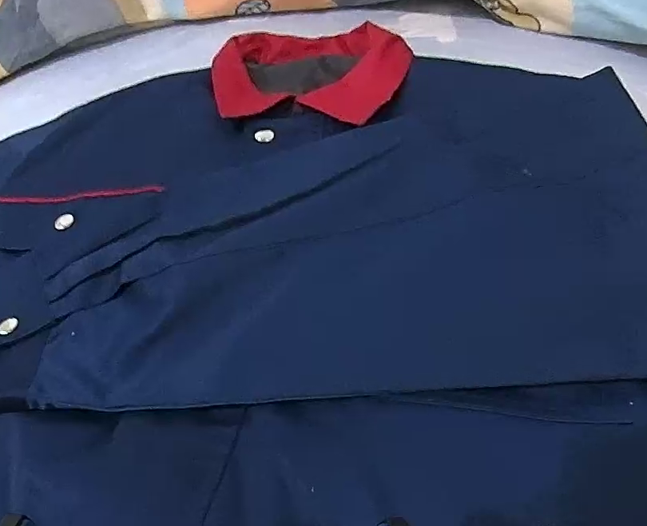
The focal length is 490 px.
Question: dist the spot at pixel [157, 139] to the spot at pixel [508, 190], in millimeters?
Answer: Close to 239 mm.

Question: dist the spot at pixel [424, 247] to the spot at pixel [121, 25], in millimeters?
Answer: Close to 547 mm.

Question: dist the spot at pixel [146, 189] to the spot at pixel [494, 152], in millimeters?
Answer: Close to 218 mm.

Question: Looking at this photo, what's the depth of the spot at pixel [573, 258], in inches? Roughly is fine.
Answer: That's 9 in.

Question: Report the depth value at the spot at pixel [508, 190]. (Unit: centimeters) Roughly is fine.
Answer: Around 26 cm.

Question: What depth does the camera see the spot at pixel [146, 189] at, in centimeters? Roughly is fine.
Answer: 30 cm, roughly.

